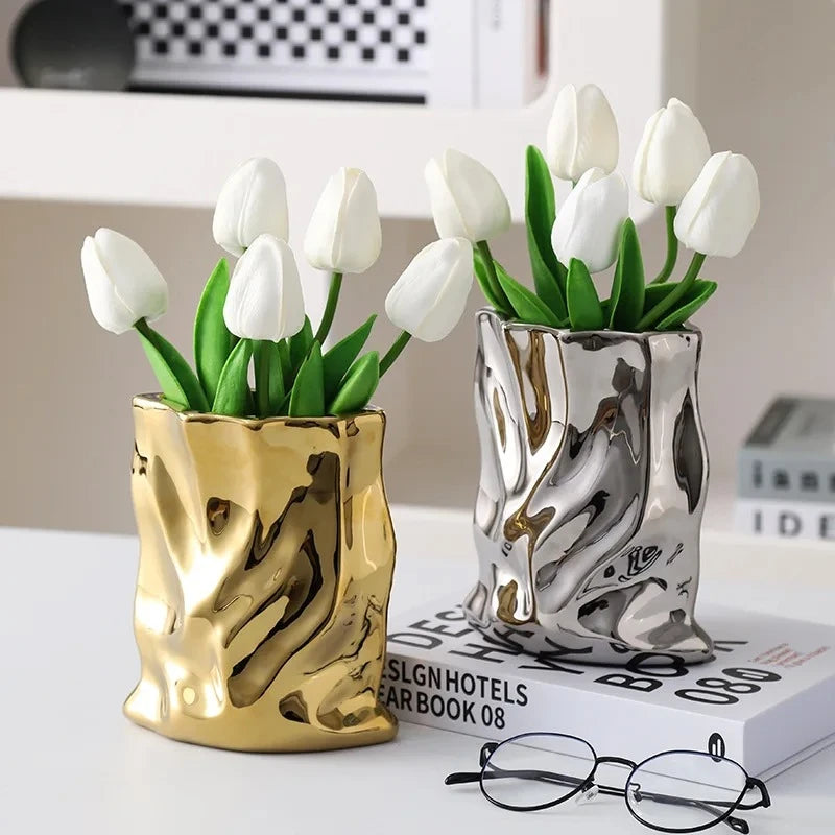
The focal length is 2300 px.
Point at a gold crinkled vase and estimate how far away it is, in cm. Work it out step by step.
Location: (262, 578)
Endpoints: (249, 422), (275, 747)
Size in pixels = sqrt((275 - 249)^2 + (747 - 422)^2) = 326 px
Real size ≈ 14.7 cm
Distance = focal length * real size / size in pixels = 2300 * 14.7 / 326 = 103.7 cm
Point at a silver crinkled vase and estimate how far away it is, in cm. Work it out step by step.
Location: (590, 492)
Endpoints: (577, 335), (602, 661)
Size in pixels = sqrt((602 - 577)^2 + (661 - 335)^2) = 327 px
Real size ≈ 15.3 cm
Distance = focal length * real size / size in pixels = 2300 * 15.3 / 327 = 107.6 cm
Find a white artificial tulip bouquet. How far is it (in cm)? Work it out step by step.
Location: (276, 302)
Endpoints: (97, 320), (470, 280)
Size in pixels = sqrt((470 - 97)^2 + (320 - 280)^2) = 375 px
Real size ≈ 16.9 cm
Distance = focal length * real size / size in pixels = 2300 * 16.9 / 375 = 103.7 cm
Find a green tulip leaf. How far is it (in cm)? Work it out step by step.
Location: (542, 233)
Endpoints: (531, 145), (556, 316)
Size in pixels = sqrt((556 - 531)^2 + (316 - 145)^2) = 173 px
Real size ≈ 8.3 cm
Distance = focal length * real size / size in pixels = 2300 * 8.3 / 173 = 110.3 cm
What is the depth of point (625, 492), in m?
1.08
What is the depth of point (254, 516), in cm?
103.0
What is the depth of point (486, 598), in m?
1.12
